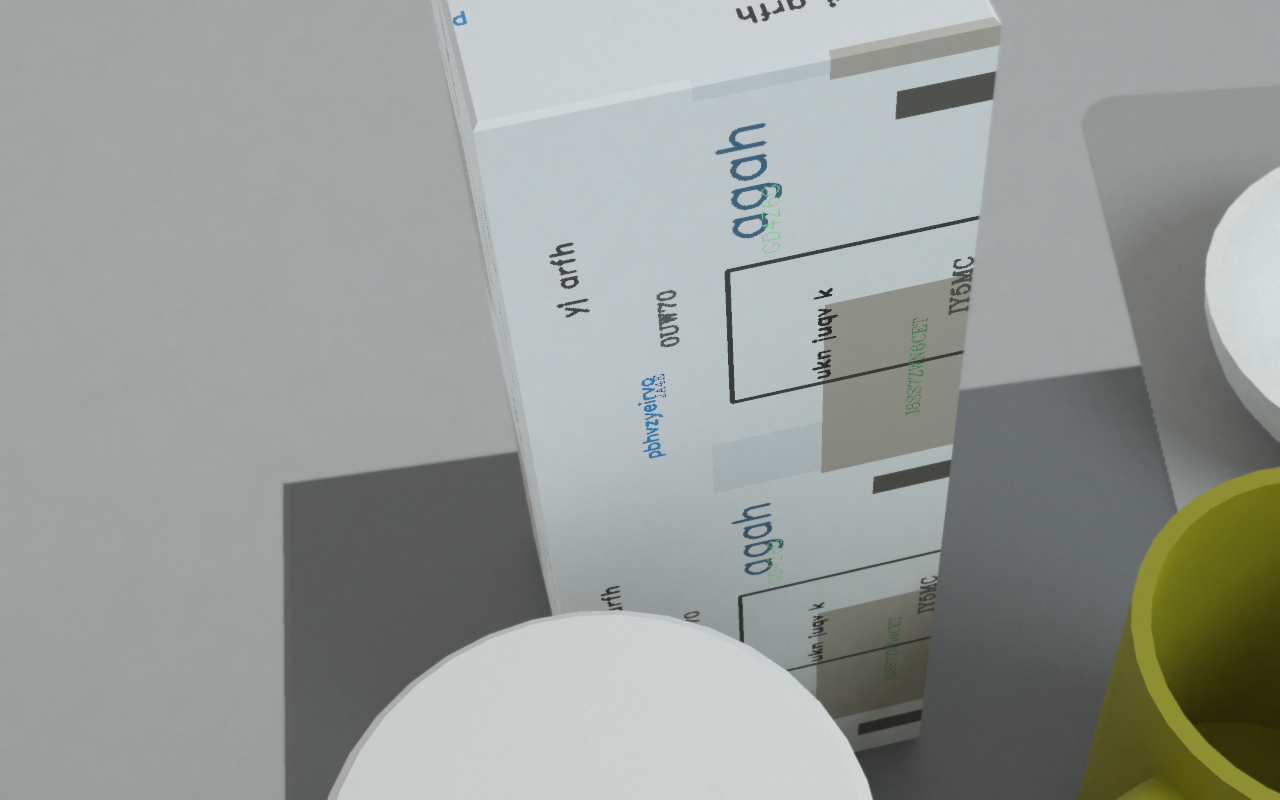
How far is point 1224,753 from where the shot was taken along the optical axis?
361mm

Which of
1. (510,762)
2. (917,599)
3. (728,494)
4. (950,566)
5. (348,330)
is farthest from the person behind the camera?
(348,330)

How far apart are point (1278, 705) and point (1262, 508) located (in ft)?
0.222

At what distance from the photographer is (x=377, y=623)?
15.61 inches

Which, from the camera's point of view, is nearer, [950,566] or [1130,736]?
[1130,736]

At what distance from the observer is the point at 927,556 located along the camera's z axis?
1.046 feet

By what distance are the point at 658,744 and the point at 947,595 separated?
148mm

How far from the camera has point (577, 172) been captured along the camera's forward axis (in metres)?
0.230

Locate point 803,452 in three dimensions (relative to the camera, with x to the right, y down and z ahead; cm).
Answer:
(2.5, 0.8, 28.7)

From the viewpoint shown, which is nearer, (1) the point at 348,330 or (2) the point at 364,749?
(2) the point at 364,749

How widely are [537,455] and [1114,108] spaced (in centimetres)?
25.9

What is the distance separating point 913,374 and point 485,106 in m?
0.087

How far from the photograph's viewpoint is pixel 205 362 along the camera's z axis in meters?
1.675

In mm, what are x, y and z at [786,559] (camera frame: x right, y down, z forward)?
(24, 26, 309)

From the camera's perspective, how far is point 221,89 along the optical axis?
189.8 cm

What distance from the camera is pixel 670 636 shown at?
26.8cm

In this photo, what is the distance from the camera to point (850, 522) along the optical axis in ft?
1.001

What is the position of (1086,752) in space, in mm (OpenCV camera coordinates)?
(88, 69, 368)

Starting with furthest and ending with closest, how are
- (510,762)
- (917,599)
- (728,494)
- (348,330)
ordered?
(348,330)
(917,599)
(728,494)
(510,762)

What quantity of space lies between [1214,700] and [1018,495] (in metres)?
0.067

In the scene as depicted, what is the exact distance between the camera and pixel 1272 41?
184.3 cm

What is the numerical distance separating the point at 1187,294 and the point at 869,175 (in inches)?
8.60

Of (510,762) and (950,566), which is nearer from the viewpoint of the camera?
(510,762)
